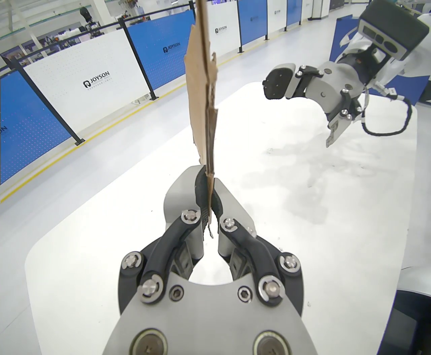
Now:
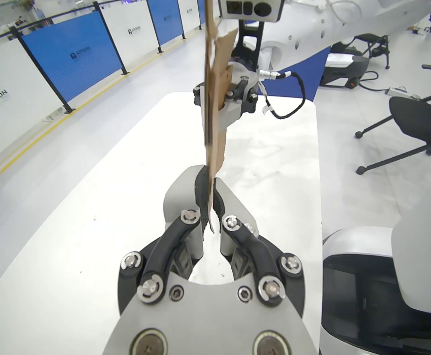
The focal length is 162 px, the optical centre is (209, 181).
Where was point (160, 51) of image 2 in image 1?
[241, 51]
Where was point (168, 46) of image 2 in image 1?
[250, 47]
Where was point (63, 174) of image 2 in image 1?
[139, 148]
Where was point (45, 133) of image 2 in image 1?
[132, 113]
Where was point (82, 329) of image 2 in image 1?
hidden
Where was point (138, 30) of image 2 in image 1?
[224, 30]
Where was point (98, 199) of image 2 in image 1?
[174, 160]
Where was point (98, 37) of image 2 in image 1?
[188, 35]
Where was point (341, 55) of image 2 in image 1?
out of view
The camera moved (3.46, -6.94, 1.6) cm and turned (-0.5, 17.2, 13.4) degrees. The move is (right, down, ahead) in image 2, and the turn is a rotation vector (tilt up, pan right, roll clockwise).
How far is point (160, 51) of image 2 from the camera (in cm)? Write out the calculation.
Match in image 1: (241, 51)
Lens distortion: too large to triangulate
Estimated depth ~ 385.4 cm
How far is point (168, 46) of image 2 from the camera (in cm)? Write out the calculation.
Match in image 1: (250, 47)
Lens distortion: too large to triangulate
Estimated depth ~ 405.5 cm
